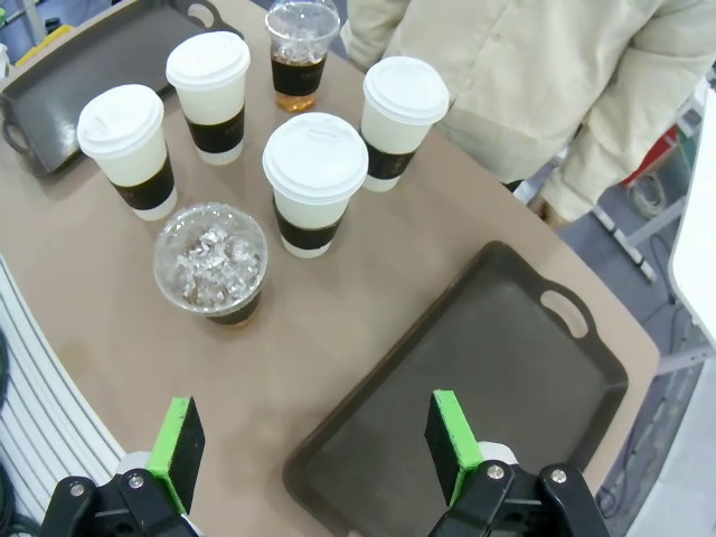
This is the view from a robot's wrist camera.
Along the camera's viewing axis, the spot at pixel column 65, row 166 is 44.7 cm out.
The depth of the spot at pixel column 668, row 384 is 159.8 cm.
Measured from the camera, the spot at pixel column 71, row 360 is 37.8 cm away.
